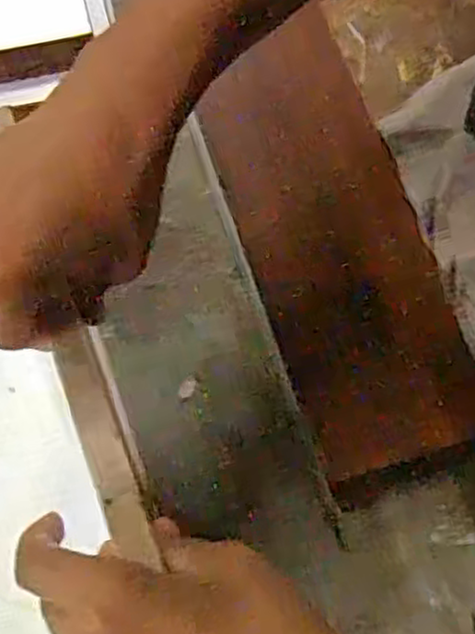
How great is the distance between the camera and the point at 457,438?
1.504 ft

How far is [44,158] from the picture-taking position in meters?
0.290

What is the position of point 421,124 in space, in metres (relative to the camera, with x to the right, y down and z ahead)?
(0.117, -0.124, 0.468)

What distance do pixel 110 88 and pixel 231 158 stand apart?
19.6 cm

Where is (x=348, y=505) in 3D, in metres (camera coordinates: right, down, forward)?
(0.066, 0.114, 0.458)

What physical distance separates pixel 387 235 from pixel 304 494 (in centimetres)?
17.6

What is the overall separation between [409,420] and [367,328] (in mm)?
62

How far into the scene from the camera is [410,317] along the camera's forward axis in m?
0.474

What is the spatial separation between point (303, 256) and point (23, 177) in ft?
0.782

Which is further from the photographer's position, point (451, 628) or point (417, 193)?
point (417, 193)

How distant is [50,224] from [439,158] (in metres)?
0.253

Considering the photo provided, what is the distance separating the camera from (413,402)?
18.30 inches

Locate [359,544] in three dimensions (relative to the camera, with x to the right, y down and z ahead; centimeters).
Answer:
(7.2, 13.6, 45.5)

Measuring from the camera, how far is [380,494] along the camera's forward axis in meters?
0.460

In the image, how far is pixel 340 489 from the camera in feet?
1.505

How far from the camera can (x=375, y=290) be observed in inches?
18.89

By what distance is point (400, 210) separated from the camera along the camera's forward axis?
49.1 centimetres

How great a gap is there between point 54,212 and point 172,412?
0.626 ft

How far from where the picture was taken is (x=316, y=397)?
469 millimetres

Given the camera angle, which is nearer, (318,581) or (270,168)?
(318,581)
